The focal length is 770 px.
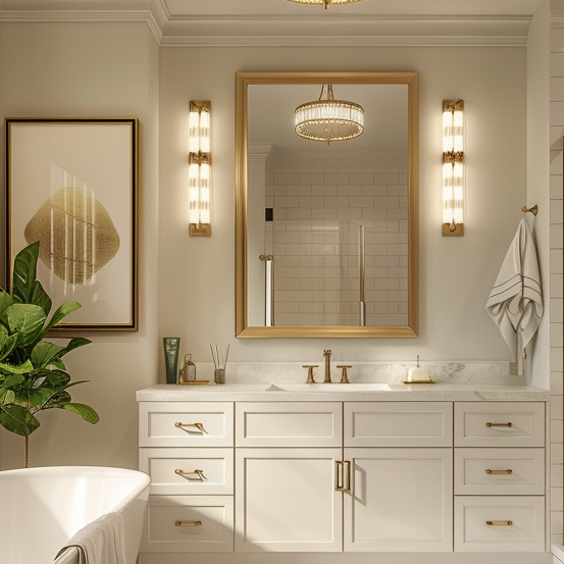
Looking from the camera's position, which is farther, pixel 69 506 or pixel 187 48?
pixel 187 48

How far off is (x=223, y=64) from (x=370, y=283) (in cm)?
139

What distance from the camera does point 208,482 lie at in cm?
359

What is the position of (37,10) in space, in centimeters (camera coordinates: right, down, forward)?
(-119, -132, 394)

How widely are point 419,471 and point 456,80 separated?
2050 mm

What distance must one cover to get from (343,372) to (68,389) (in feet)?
4.54

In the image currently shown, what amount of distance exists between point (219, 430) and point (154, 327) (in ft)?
2.32

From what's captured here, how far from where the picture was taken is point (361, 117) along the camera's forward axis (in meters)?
4.11

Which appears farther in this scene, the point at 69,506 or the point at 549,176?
the point at 549,176

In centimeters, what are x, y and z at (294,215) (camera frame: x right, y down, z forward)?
(7, -34, 405)

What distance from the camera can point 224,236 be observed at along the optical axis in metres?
4.13

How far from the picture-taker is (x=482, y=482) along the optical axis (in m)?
3.53

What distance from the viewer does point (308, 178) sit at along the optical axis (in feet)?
13.3

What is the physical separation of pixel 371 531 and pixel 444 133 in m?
2.07

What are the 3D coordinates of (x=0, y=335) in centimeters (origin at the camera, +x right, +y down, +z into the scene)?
(-116, 22, 324)

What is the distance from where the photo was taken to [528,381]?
392 centimetres

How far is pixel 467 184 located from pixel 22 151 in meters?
2.26

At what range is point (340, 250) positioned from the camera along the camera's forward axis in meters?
4.06

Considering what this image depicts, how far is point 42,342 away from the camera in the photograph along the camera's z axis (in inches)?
136

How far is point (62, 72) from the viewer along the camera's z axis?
3.96 metres

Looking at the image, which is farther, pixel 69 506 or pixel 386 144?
pixel 386 144
